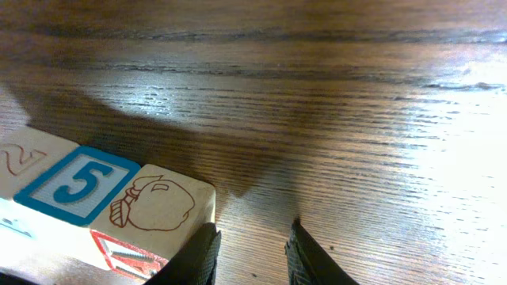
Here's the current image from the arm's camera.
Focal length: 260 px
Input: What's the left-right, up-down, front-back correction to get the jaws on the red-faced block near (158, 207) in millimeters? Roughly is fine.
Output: 31 mm to the left, 14 mm up and 2 mm back
